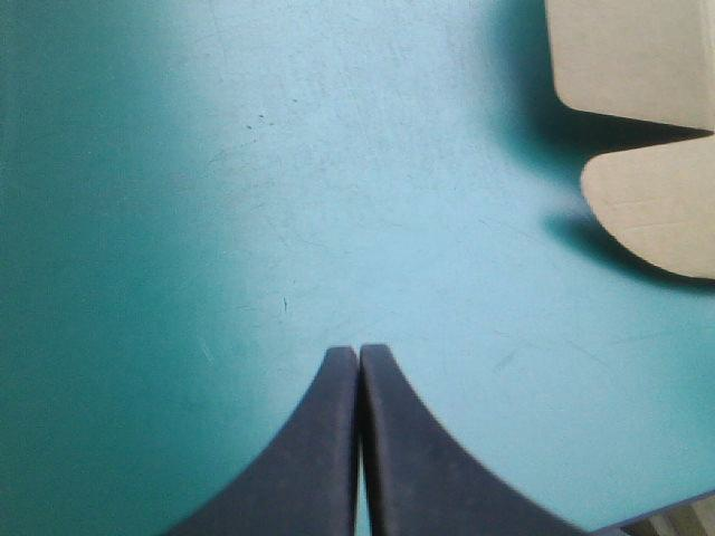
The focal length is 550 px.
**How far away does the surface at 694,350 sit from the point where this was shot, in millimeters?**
367 millimeters

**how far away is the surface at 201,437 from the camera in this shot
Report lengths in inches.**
12.2 inches

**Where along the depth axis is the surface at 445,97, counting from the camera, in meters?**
0.431 meters

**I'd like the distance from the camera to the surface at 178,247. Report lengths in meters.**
0.356 meters

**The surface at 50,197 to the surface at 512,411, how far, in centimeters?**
32.1 centimeters

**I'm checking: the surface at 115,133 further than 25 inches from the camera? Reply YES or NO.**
NO

